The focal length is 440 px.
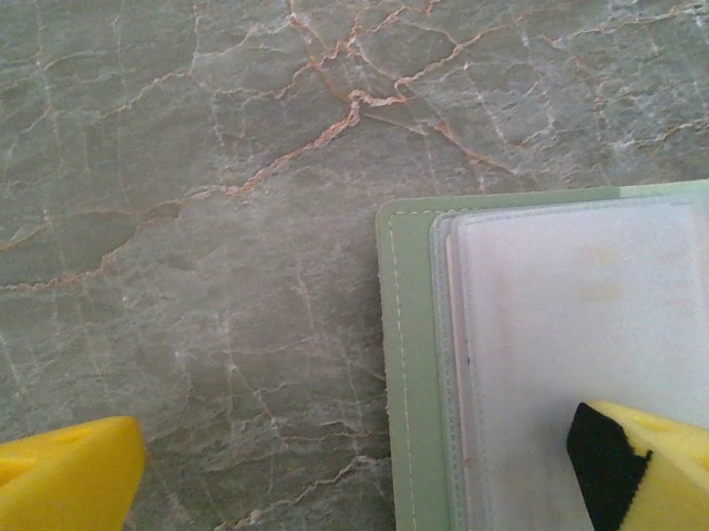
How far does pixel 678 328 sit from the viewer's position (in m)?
0.093

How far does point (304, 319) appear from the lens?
0.359ft

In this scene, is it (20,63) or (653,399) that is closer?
(653,399)

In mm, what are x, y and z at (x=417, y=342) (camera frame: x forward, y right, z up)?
(101, 16, -18)

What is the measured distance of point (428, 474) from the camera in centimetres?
10.2

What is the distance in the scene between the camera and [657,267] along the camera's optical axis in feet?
0.307

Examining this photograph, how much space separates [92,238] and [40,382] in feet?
0.131

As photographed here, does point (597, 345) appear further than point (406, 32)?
No

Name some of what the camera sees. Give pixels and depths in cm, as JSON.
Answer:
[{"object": "pale mauve card", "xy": [565, 321], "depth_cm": 9.3}]

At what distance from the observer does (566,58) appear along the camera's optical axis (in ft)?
0.361

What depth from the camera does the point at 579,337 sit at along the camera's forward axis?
93 mm

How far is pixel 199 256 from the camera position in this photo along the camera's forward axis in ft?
0.371

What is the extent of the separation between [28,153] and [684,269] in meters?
0.167

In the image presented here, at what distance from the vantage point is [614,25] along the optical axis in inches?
4.33

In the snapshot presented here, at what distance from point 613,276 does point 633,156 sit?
0.114 ft

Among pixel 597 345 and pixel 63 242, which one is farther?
pixel 63 242

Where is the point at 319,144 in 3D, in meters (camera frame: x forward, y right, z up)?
(0.113, -0.008, 0.032)

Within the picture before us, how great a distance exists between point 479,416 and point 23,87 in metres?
0.148
